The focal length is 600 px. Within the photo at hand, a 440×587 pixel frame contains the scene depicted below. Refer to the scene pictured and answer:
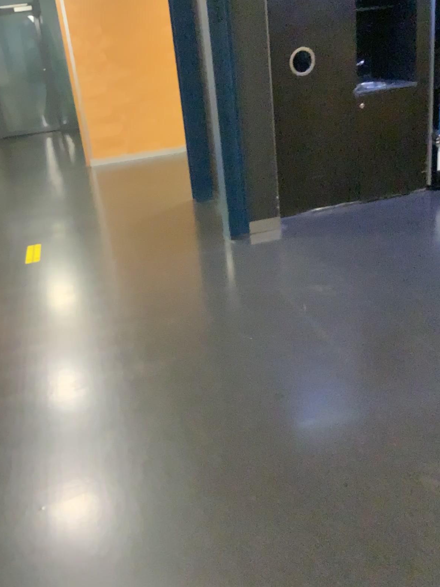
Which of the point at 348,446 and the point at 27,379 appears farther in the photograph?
the point at 27,379

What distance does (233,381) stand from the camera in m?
2.60

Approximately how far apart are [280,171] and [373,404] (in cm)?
246

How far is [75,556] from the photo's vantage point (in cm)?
182

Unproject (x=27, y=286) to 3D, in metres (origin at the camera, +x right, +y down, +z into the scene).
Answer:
(-1.23, -0.05, 3.83)

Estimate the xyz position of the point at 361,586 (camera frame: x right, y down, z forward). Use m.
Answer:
(0.38, 0.78, 1.64)

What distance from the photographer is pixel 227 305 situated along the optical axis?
129 inches

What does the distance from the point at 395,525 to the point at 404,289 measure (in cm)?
163

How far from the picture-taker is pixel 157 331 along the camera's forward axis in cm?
310

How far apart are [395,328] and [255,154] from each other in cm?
180

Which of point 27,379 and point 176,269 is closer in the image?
point 27,379

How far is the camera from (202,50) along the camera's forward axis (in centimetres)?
383

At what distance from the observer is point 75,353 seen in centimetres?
296

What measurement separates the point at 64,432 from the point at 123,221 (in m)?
2.72

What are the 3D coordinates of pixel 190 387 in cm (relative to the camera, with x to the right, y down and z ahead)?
(-13, 40, 260)

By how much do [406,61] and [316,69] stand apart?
774 mm

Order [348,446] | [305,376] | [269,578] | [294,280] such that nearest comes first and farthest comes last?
[269,578], [348,446], [305,376], [294,280]

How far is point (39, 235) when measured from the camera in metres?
4.76

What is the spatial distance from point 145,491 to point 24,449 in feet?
1.87

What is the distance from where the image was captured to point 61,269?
13.3ft

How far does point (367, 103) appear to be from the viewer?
14.6 ft

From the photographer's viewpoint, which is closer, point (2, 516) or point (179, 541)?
point (179, 541)

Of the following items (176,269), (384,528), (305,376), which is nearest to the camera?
(384,528)
